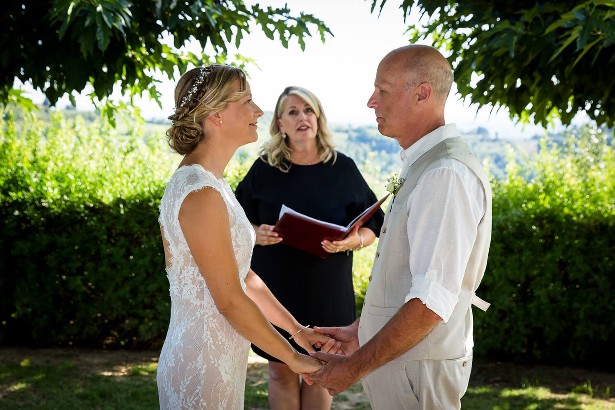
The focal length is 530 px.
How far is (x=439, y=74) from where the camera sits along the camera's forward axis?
2230 millimetres

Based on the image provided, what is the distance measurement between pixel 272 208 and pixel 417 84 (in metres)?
2.05

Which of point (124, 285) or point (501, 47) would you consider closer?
point (501, 47)

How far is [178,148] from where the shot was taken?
2.50 meters

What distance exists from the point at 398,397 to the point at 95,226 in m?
4.96

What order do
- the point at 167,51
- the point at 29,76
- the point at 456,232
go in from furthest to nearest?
the point at 167,51 → the point at 29,76 → the point at 456,232

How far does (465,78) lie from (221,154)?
261 cm

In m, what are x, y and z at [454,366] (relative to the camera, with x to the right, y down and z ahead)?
(0.59, 0.64, 2.11)

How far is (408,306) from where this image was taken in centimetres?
195

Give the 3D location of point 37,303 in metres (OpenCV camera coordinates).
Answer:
(-3.19, 1.16, 6.25)

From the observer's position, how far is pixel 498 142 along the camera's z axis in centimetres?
2777

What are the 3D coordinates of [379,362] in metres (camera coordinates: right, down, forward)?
(0.28, 0.62, 2.08)

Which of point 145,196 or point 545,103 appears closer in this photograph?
point 545,103

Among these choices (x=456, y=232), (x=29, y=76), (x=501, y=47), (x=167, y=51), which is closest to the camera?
(x=456, y=232)

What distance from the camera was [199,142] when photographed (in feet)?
8.06

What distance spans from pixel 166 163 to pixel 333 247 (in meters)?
4.73

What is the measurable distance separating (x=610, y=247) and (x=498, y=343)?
1.62 metres

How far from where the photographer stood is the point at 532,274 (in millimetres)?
5980

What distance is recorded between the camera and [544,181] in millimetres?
6355

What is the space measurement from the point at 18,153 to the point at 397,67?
19.9 ft

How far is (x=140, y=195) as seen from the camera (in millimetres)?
6234

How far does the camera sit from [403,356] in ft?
6.89

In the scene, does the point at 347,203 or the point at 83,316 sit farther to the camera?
the point at 83,316
